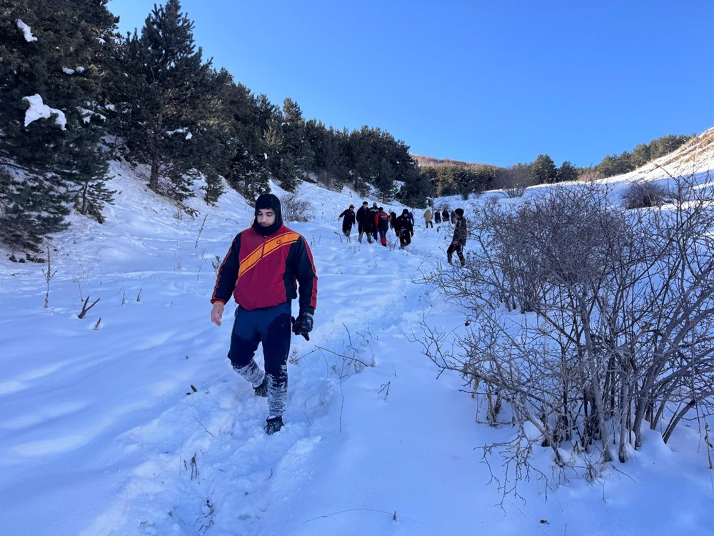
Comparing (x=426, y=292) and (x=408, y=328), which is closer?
(x=408, y=328)

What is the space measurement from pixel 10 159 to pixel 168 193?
7288 millimetres

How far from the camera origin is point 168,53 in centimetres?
1268

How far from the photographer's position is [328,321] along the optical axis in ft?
15.8

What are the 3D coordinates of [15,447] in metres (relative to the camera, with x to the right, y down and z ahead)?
(-2.09, 1.09, 2.07)

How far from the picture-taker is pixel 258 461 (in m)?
2.35

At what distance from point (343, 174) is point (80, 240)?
31.4 m

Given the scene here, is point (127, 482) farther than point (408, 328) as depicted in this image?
No

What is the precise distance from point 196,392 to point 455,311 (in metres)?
3.98

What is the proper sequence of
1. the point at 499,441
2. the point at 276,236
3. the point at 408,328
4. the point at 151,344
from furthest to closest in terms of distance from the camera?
the point at 408,328, the point at 151,344, the point at 276,236, the point at 499,441

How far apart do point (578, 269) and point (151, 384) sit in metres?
3.30

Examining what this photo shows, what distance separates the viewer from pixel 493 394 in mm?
2408

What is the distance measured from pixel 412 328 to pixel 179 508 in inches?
134

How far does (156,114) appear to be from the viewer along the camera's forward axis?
12.5 m

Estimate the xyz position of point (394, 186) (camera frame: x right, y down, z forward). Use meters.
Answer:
(4.42, -9.56, 39.94)

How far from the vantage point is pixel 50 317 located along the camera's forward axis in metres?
3.92

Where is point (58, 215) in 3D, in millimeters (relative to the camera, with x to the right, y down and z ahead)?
(-6117, -1077, 6949)

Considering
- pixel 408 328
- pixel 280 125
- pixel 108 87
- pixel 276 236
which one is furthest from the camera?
pixel 280 125

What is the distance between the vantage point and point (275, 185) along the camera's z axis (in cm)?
2505

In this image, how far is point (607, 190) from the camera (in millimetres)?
2756

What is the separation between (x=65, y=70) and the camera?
7.09 m

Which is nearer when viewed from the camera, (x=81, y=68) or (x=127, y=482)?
(x=127, y=482)

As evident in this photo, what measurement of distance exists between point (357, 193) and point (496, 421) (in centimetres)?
3644
